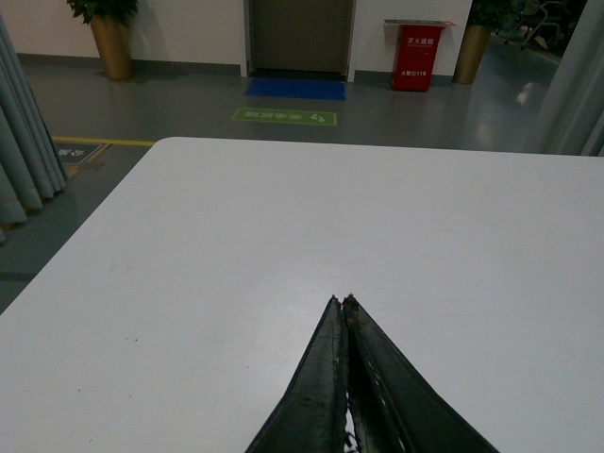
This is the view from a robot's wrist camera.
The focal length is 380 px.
Measured from the camera, the point at column 454, row 324 is 12.5 inches away.
When the curtain at column 23, row 141 and the point at column 542, row 333 are compared by camera distance, the farther is the curtain at column 23, row 141.
The point at column 418, row 383 appears at a camera distance of 2.7 inches.
In this photo, of the point at column 512, row 399 and the point at column 287, row 318, the more distant one is the point at column 287, row 318.
The point at column 195, row 293 and the point at column 324, row 162 differ in depth, and the closer of them is the point at column 195, row 293.
